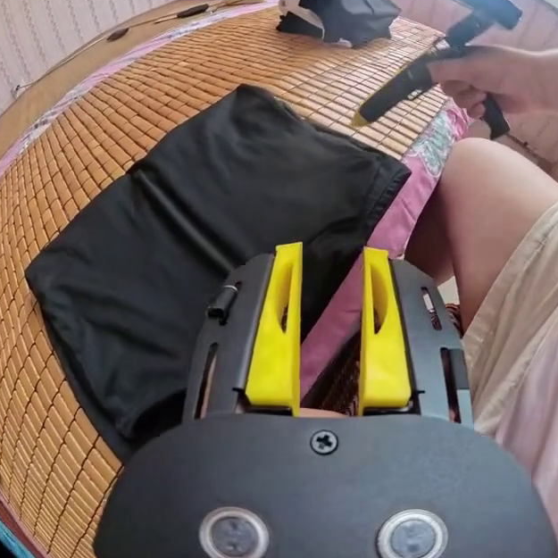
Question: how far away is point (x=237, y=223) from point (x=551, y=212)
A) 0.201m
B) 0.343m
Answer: B

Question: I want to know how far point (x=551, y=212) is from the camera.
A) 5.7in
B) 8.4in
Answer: A

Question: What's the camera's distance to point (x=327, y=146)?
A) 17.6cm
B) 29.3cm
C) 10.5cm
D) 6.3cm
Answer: B

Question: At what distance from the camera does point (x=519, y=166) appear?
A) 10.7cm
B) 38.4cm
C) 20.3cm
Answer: C

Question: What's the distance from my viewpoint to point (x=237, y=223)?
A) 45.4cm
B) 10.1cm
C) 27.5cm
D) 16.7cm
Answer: C

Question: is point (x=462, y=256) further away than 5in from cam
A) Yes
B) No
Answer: A

